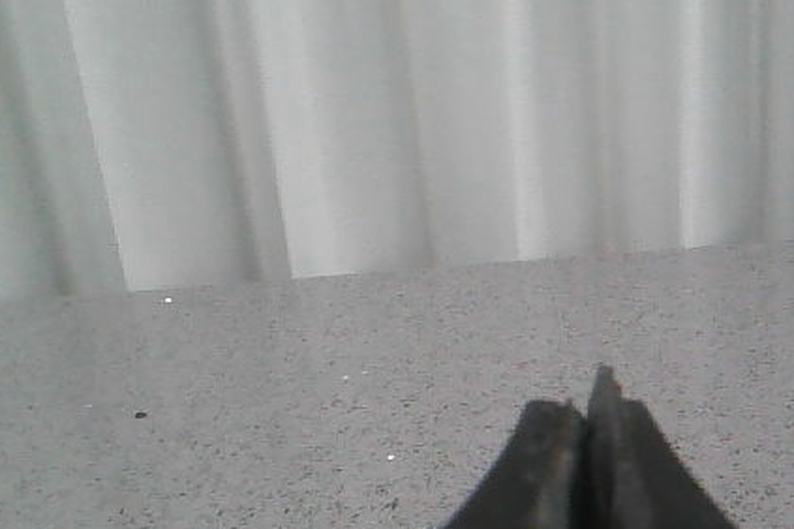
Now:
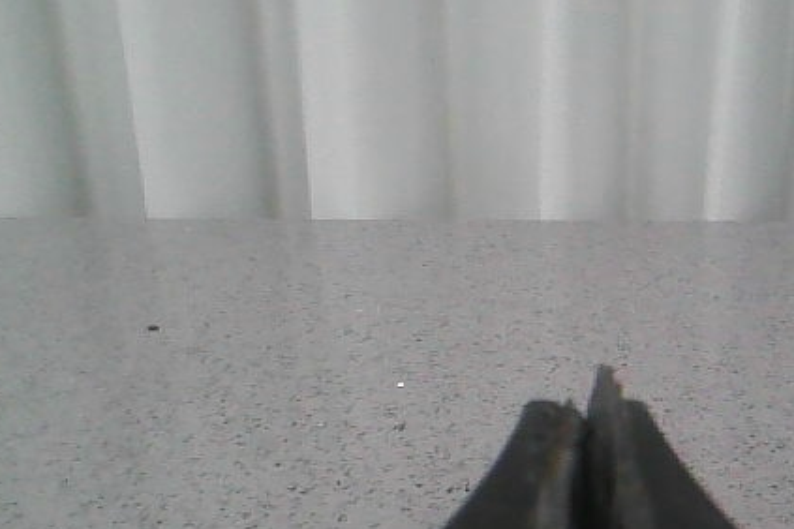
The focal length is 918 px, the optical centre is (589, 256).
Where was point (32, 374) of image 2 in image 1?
[24, 476]
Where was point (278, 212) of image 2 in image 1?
[259, 274]
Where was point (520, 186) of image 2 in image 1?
[497, 229]
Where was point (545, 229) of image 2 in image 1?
[525, 270]
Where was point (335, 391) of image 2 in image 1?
[325, 469]
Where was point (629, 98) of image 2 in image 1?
[598, 134]
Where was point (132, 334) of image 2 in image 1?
[120, 423]
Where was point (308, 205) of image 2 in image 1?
[288, 264]
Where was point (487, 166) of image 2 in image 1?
[462, 211]
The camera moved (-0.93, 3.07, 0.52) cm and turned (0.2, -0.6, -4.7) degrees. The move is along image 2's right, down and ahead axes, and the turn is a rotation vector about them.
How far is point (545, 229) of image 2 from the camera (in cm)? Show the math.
Match in image 1: (525, 270)
Lens distortion: small
With the camera's turn undone = (525, 270) rotated by (-0.2, 0.6, 4.7) degrees = (534, 268)
Disparity in y = 268 - 229 = 39 px
Pixels from centre = 268 - 256 = 12 px
Depth = (focal length × move down - pixels from centre × move ahead) / disparity = (918 × 3.07 - 12 × 0.52) / 39 = (2818.26 - 6.24) / 39 = 2812.02 / 39 = 72.1 cm
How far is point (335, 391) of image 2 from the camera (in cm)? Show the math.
Match in image 1: (325, 469)
Lens distortion: small
With the camera's turn undone = (325, 469) rotated by (-0.2, 0.6, 4.7) degrees = (319, 450)
Disparity in y = 450 - 391 = 59 px
Pixels from centre = 450 - 256 = 194 px
Depth = (focal length × move down - pixels from centre × move ahead) / disparity = (918 × 3.07 - 194 × 0.52) / 59 = (2818.26 - 100.88) / 59 = 2717.38 / 59 = 46.1 cm
